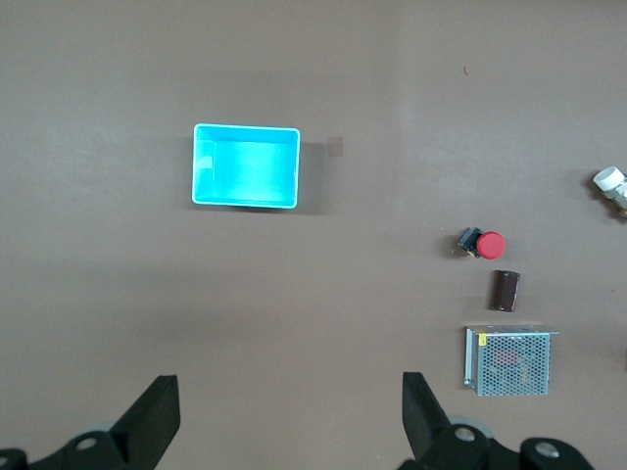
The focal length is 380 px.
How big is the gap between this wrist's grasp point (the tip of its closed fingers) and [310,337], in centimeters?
45.6

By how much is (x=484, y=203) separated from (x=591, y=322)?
0.265m

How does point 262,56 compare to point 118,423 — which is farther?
point 262,56

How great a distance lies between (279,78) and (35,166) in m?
0.404

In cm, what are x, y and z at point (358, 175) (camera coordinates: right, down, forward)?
(6.4, -9.9, 59.0)

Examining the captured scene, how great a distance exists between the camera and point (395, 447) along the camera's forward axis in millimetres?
625

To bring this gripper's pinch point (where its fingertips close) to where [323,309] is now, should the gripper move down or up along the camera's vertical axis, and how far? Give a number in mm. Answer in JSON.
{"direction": "down", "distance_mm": 51}

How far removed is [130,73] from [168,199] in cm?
19.8

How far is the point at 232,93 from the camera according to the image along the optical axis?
0.579 m

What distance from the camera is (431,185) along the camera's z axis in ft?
1.941

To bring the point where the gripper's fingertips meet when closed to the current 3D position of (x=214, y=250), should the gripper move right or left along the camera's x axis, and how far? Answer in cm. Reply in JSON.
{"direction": "left", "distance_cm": 15.1}

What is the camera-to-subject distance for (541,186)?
23.31 inches

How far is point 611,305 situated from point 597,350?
3.04 inches

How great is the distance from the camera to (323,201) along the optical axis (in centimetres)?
59.3

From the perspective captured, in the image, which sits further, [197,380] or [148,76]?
[197,380]

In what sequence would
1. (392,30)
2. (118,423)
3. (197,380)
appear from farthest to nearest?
(197,380)
(392,30)
(118,423)

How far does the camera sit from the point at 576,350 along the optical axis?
613mm

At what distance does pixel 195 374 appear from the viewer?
2.014ft

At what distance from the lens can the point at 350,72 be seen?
577 mm

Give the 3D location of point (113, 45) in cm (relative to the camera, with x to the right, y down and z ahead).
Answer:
(-30.9, -29.5, 57.2)

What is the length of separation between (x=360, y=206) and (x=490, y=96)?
26.1 centimetres

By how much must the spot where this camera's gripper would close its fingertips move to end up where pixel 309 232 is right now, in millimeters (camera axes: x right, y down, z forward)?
(-1, -73, 433)

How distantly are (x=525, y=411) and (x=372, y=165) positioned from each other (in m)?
0.476

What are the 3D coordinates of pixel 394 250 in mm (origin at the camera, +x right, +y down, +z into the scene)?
(123, 17, 599)

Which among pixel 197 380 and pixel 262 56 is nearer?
pixel 262 56

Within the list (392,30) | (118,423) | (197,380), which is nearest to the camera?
(118,423)

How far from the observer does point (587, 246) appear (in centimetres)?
60.0
